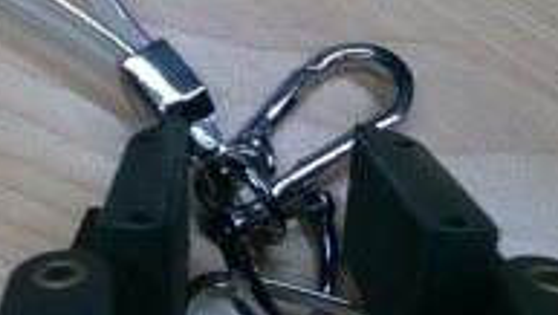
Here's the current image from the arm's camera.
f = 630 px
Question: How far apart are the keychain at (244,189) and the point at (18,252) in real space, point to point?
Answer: 4.4 centimetres.

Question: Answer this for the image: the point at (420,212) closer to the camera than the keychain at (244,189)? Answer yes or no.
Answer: Yes.

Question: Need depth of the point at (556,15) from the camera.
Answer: 13.4 centimetres.

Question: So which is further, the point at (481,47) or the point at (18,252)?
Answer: The point at (481,47).

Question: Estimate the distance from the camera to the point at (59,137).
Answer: 11.6 centimetres.

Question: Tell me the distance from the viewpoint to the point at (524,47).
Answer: 13.1 centimetres.

